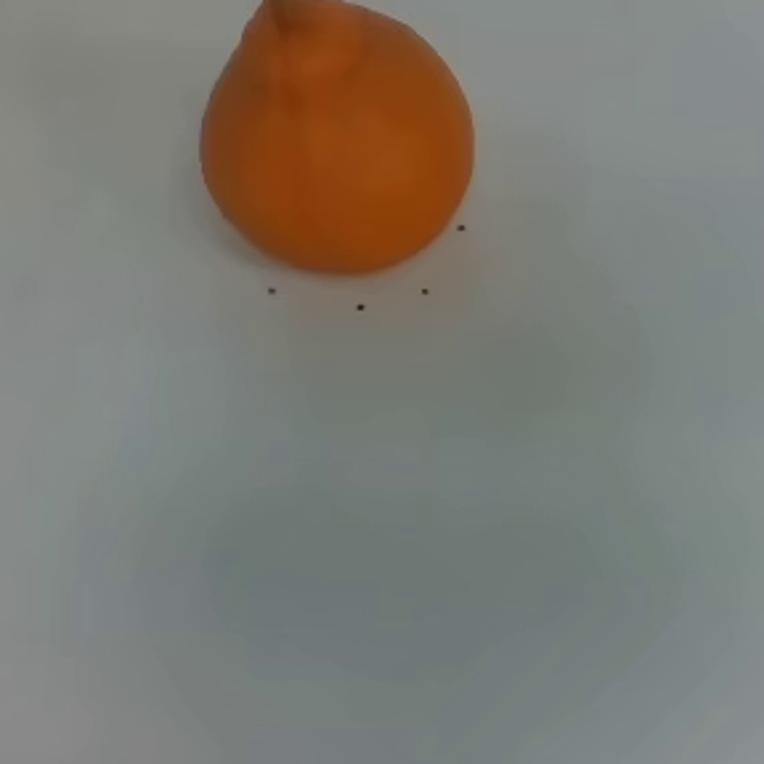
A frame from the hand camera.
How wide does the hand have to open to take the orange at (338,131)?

0.080 metres

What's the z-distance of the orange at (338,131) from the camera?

0.451 metres

